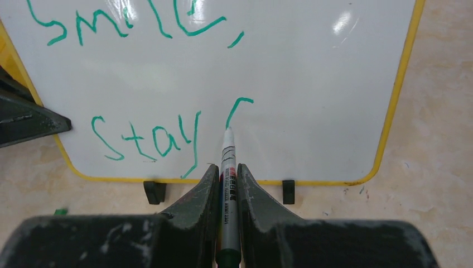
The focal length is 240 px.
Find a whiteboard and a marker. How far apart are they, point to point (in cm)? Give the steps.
Whiteboard: pixel (145, 67), depth ≈ 22.0 cm
Marker: pixel (228, 253), depth ≈ 8.6 cm
Offset across the image ≈ 13.3 cm
Depth offset = 22.0 - 8.6 = 13.4 cm
Distance = √(offset across the image² + depth offset²) = √(13.3² + 13.4²) = 18.9 cm
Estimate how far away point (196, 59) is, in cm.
21.2
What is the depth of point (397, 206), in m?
0.27
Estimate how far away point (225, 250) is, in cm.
8.7
